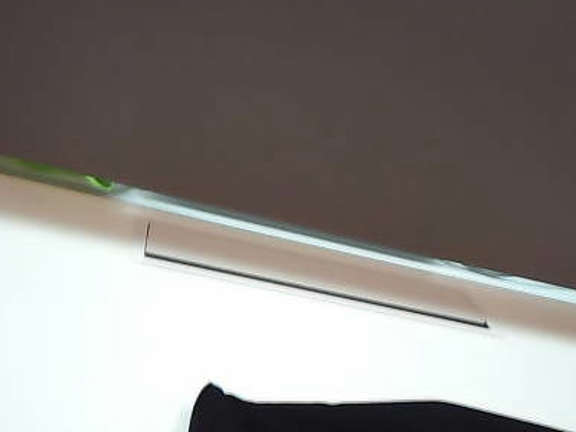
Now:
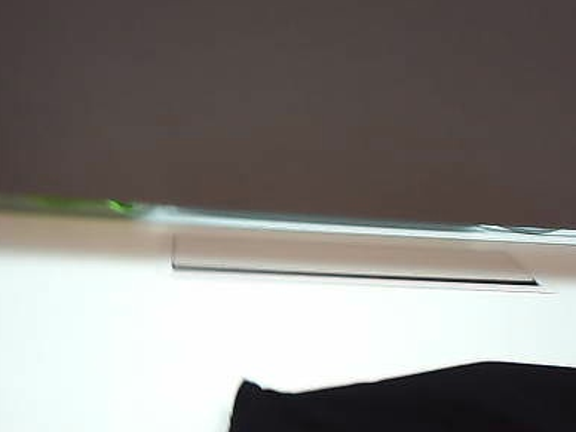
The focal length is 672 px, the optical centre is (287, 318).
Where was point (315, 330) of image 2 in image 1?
[278, 341]
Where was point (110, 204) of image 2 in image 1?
[88, 178]
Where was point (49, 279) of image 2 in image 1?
[19, 248]
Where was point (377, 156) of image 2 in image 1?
[359, 179]
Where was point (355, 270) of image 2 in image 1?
[321, 286]
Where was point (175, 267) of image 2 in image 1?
[147, 255]
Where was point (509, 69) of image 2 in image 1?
[496, 119]
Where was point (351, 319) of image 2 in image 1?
[313, 336]
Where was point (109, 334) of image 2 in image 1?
[76, 315]
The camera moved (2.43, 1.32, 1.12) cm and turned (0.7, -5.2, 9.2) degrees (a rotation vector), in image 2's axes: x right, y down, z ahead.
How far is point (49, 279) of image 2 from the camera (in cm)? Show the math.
In image 1: (19, 248)
Lens distortion: small
Corrected for the turn = (19, 248) rotated by (-0.7, 5.2, -9.2) degrees = (81, 296)
Parallax in x = 81 - 49 = 32 px
Pixels from centre = 81 - 287 = -206 px
Depth = (focal length · move right - pixels from centre · move ahead) / parallax = (672 · 2.43 - (-206) · 1.12) / 32 = (1632.96 - (-230.72)) / 32 = 1863.68 / 32 = 58.2 cm
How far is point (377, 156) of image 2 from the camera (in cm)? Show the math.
In image 1: (359, 179)
Lens distortion: small
Corrected for the turn = (359, 179) rotated by (-0.7, 5.2, -9.2) degrees = (398, 171)
Parallax in x = 398 - 377 = 21 px
Pixels from centre = 398 - 287 = 111 px
Depth = (focal length · move right - pixels from centre · move ahead) / parallax = (672 · 2.43 - 111 · 1.12) / 21 = (1632.96 - 124.32) / 21 = 1508.64 / 21 = 71.8 cm
